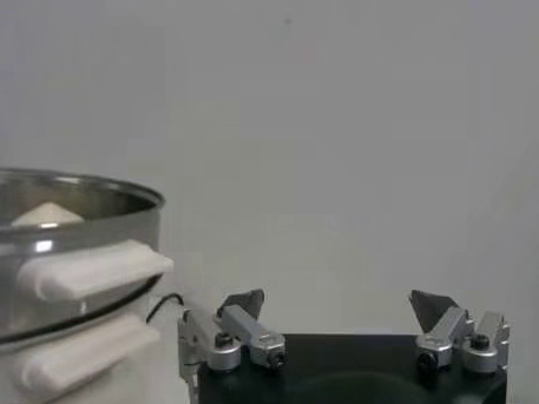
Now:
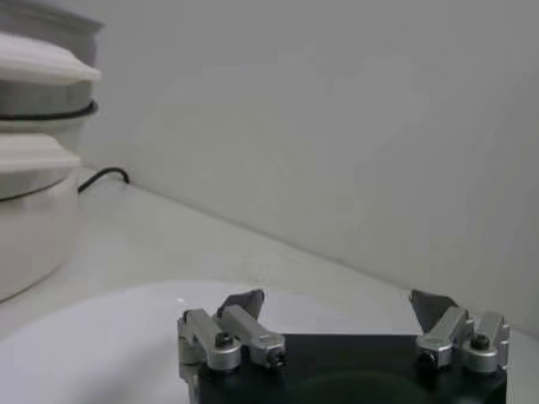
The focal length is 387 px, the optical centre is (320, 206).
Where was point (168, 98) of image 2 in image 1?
[214, 225]
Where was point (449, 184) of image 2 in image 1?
[491, 279]
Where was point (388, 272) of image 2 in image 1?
hidden
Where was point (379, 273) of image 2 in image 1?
hidden
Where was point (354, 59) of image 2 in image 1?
[380, 174]
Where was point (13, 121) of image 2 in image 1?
[106, 315]
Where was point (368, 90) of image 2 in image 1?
[397, 200]
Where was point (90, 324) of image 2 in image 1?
out of view
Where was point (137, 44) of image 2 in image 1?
[183, 181]
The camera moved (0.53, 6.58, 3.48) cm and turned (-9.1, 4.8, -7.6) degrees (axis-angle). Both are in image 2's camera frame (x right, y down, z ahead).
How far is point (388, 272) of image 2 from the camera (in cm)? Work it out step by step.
In image 1: hidden, so can't triangulate
Estimated depth ≈ 52.8 cm
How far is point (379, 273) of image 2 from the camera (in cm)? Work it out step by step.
In image 1: hidden, so can't triangulate
Estimated depth ≈ 53.2 cm
